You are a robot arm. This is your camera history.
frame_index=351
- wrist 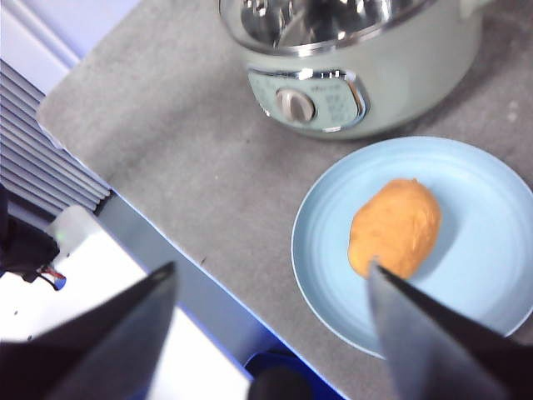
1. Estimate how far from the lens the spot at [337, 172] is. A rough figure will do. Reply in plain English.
The spot at [337, 172] sits about 373 mm away.
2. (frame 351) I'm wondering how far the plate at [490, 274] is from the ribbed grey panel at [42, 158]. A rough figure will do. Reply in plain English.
About 1511 mm apart.
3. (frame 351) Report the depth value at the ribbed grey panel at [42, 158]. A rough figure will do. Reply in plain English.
Maybe 1389 mm.
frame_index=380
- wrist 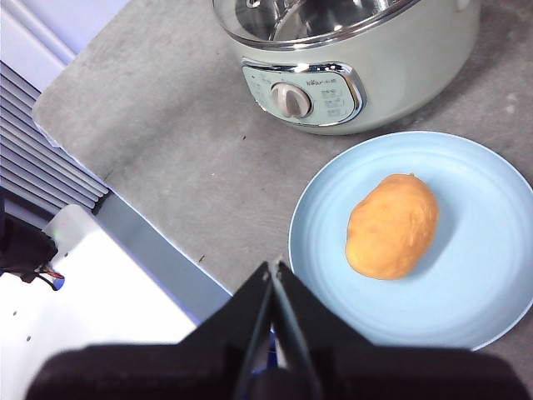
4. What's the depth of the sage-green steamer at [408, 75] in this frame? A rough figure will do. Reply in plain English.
Around 322 mm.
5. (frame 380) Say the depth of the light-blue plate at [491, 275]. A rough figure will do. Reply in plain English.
I'd say 292 mm.
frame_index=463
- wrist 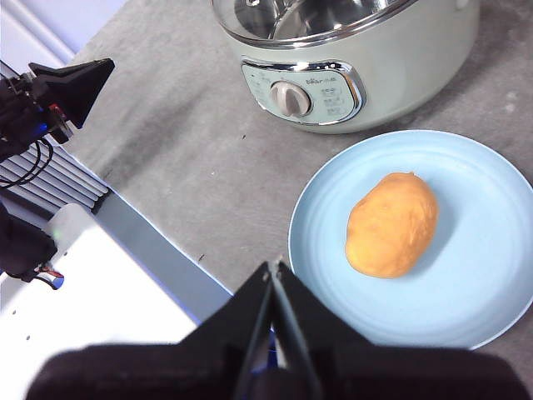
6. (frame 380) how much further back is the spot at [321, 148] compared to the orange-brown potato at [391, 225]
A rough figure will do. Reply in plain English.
Estimated 131 mm.
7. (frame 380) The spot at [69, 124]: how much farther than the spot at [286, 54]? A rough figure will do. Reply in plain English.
Depth difference is 321 mm.
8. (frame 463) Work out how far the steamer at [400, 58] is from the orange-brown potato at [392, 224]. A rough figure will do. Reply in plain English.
Around 137 mm, point to point.
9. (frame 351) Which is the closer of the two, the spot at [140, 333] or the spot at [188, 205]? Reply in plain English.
The spot at [140, 333] is the nearer one.
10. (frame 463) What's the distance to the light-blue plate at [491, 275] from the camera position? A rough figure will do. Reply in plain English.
The depth is 291 mm.
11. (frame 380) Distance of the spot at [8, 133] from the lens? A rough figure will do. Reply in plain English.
1280 mm, roughly.
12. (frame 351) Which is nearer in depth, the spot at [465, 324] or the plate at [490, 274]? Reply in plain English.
The spot at [465, 324], I think.
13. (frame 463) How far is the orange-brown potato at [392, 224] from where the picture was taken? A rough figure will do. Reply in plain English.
Looks like 282 mm.
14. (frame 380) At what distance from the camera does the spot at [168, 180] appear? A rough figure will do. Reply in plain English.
Approximately 480 mm.
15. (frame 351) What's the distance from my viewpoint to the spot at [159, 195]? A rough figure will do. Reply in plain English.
Depth: 478 mm.
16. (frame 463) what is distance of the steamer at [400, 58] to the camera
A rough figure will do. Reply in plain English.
It's 308 mm away.
